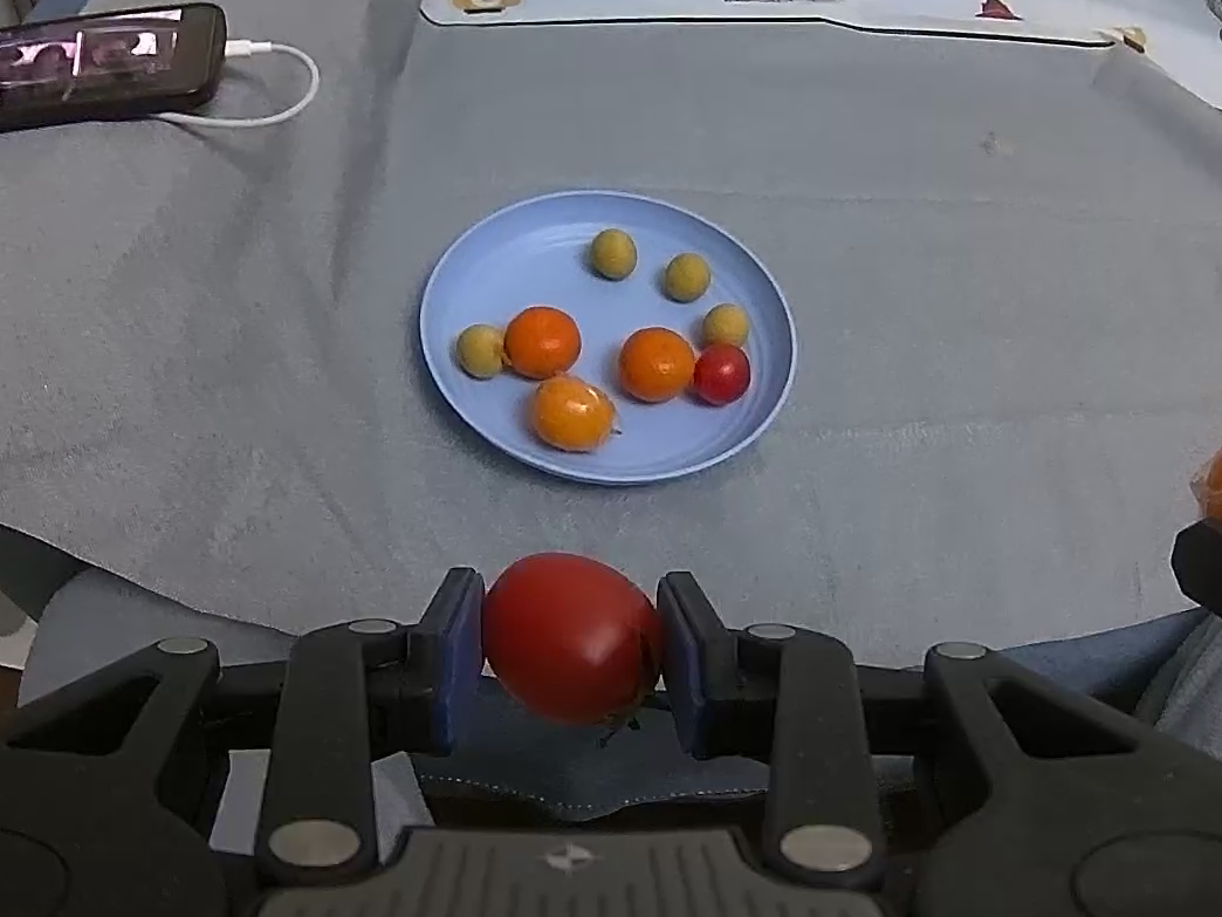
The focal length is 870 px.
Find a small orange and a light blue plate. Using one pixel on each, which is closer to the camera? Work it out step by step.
Small orange: at (544, 340), depth: about 43.8 cm
Light blue plate: at (526, 254), depth: about 50.0 cm
Compare the depths: 43.8 < 50.0
Answer: small orange
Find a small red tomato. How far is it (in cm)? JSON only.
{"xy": [720, 376], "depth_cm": 43.8}
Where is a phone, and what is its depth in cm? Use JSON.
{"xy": [122, 64], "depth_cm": 34.0}
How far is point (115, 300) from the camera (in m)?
0.295
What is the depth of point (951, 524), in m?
0.423
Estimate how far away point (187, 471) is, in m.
0.294
